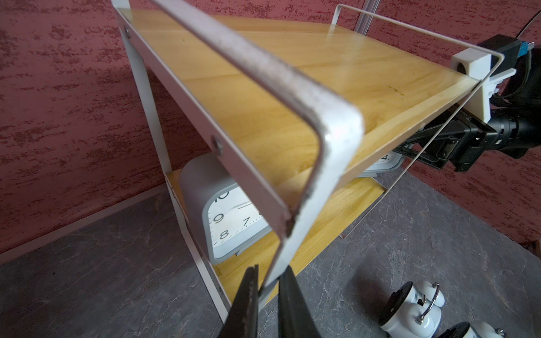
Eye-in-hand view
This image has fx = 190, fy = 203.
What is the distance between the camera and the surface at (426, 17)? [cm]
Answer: 54.2 cm.
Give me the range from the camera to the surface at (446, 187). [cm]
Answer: 64.9 cm.
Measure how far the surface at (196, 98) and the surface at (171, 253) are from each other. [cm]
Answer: 35.1 cm.
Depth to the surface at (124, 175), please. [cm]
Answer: 38.8 cm.
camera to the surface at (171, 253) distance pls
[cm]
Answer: 34.7 cm.
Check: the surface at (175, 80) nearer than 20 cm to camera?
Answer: Yes.
